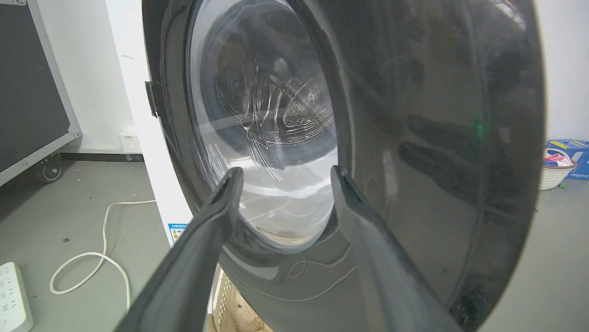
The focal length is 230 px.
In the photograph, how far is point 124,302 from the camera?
1.749 ft

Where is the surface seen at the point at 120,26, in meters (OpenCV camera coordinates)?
(-0.284, -0.222, 0.357)

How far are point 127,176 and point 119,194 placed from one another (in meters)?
0.136

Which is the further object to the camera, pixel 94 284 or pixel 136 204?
pixel 136 204

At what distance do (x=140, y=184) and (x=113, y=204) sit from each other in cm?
14.0

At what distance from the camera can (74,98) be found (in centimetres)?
93.9

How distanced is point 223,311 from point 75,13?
1.134 metres

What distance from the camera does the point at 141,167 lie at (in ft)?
3.504

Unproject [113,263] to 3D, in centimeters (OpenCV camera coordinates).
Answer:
(-50.8, 29.3, 61.9)

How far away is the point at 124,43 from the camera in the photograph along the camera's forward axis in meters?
0.368

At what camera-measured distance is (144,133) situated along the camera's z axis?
0.450 meters

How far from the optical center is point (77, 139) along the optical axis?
3.398ft

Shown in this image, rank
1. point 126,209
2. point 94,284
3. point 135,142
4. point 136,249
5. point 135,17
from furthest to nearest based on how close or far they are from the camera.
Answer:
point 135,142 → point 126,209 → point 136,249 → point 94,284 → point 135,17

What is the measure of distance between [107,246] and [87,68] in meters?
0.728

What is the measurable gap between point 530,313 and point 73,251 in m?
1.303

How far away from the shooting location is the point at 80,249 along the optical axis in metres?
0.655

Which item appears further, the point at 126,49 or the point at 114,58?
the point at 114,58

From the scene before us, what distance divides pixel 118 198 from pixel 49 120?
1.413ft

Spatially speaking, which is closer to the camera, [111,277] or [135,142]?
[111,277]

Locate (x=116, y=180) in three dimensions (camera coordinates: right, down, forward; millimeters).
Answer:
(-773, 87, 966)

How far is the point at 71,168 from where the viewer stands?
103.7 cm

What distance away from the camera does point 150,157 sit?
1.564 feet

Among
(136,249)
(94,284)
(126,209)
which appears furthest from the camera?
(126,209)
